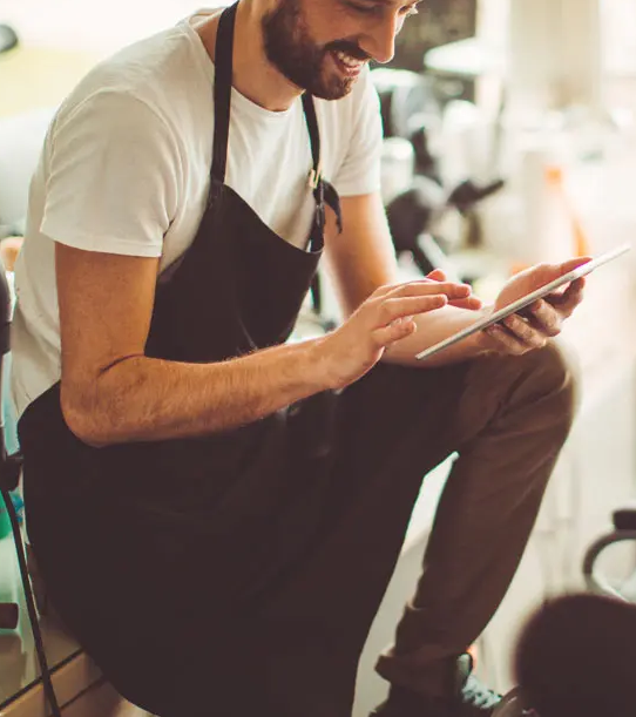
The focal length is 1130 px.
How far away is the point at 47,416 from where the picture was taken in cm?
132

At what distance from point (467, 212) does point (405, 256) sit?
44cm

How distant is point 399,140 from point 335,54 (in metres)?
1.19

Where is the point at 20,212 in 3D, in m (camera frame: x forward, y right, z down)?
(2.16, -0.57, -0.28)

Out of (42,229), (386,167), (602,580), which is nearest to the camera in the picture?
(42,229)

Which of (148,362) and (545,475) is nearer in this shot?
(148,362)

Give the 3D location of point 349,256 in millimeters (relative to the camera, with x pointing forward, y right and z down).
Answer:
(1625, 45, -147)

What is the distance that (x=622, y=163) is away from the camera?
9.50ft

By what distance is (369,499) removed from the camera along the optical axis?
4.36 feet

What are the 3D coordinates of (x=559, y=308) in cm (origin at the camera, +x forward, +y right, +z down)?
(133, 28, -6)

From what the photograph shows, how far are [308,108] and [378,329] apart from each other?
445 mm

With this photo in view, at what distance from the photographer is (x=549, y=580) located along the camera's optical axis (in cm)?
227

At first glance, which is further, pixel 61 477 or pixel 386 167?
pixel 386 167

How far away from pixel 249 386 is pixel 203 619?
267mm

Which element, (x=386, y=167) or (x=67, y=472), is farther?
(x=386, y=167)

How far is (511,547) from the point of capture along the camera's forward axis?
146cm

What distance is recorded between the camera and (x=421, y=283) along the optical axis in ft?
4.01

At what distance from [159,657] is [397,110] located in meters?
1.61

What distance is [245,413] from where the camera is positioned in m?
1.23

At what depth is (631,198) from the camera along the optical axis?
9.19ft

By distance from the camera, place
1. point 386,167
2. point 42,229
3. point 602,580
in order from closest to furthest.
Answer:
point 42,229, point 602,580, point 386,167

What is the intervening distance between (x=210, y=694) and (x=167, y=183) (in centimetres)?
55

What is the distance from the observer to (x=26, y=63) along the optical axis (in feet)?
8.59
